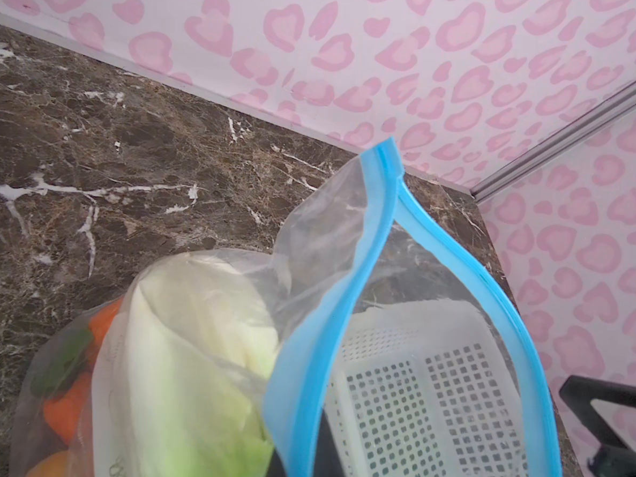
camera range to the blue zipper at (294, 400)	3.2 inches
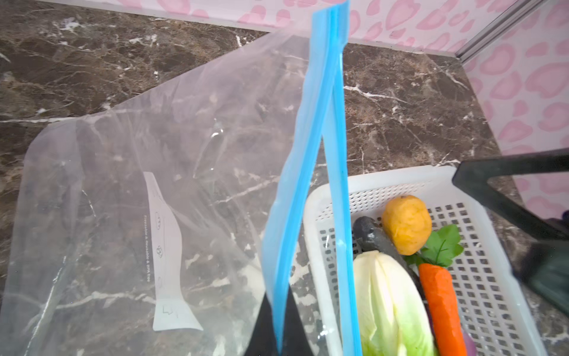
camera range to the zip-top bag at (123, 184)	10.6 inches
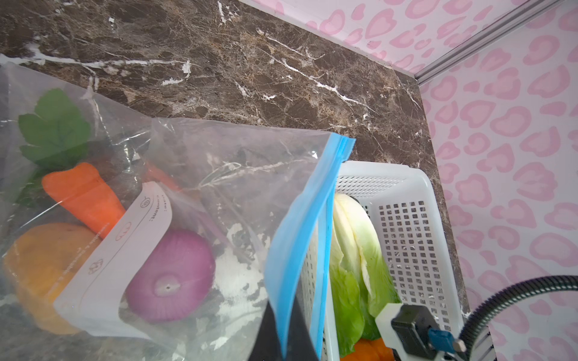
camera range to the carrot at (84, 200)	7.3 inches
